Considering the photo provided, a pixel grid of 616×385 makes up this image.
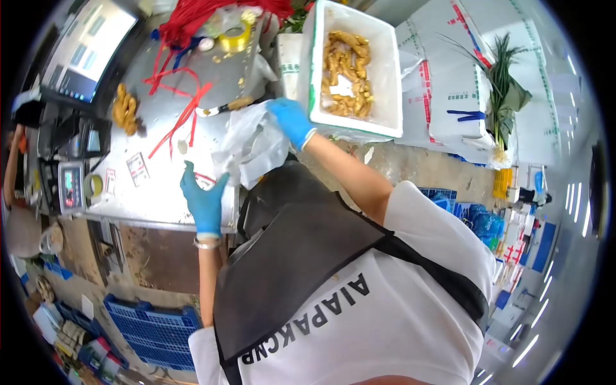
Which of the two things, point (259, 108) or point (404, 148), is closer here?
point (259, 108)

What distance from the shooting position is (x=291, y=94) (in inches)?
27.99

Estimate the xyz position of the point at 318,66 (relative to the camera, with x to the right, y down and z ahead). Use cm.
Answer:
(4.5, -37.9, 51.8)

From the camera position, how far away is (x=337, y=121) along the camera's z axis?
55.5 cm

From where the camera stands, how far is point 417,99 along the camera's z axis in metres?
1.15

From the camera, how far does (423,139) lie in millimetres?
1139

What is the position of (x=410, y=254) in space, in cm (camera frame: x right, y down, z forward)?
(10.8, 6.5, 17.1)

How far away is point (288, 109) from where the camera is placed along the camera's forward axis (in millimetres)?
376

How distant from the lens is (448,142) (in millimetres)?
954

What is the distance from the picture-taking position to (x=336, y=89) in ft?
2.52

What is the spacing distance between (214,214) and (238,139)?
0.560ft

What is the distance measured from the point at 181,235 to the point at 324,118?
2.381 ft

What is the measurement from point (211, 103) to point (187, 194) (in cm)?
34.6

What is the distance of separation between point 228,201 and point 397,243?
528 mm

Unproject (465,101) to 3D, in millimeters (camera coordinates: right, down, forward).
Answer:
(848, -471, 695)

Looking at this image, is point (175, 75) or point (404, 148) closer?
point (175, 75)

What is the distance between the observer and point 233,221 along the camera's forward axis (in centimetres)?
59.7

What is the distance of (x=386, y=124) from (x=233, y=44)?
62.4 centimetres

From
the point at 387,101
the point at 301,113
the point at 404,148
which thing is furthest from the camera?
the point at 404,148

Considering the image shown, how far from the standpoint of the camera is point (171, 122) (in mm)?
496

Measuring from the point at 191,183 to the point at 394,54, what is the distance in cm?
83.0

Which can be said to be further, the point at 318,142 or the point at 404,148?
the point at 404,148

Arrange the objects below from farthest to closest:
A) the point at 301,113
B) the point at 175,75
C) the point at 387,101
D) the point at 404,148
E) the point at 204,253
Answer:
the point at 404,148
the point at 387,101
the point at 175,75
the point at 301,113
the point at 204,253
